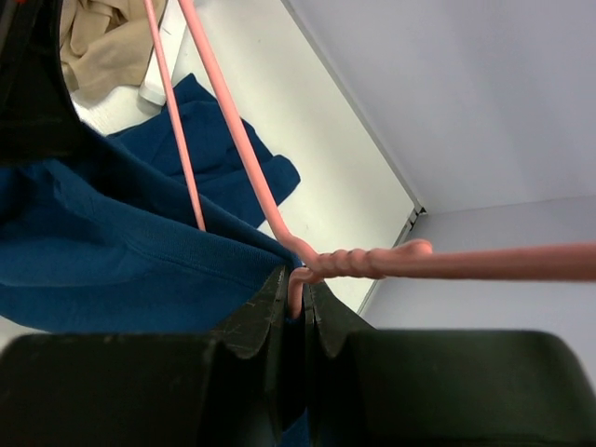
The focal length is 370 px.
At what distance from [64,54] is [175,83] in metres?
0.126

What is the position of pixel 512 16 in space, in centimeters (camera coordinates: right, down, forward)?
(28.4, -26.8, 47.3)

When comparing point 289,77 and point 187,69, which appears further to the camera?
point 289,77

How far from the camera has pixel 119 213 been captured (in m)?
0.177

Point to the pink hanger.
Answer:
(363, 262)

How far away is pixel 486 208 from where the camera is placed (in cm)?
70.8

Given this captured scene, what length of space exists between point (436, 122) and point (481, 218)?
207 mm

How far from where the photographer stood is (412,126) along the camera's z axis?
2.210ft

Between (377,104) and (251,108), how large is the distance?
26.1 centimetres

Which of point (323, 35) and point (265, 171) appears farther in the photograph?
point (323, 35)

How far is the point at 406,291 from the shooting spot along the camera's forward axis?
26.59 inches

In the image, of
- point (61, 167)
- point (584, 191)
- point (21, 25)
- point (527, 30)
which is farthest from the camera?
point (584, 191)

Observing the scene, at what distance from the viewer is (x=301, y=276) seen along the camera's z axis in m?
0.119

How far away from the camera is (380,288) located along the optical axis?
2.312 ft

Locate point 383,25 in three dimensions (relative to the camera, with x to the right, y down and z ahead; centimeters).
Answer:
(13.9, -30.8, 57.0)

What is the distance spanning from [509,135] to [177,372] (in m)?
0.675

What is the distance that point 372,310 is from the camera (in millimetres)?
683

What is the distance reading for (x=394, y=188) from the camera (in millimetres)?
738
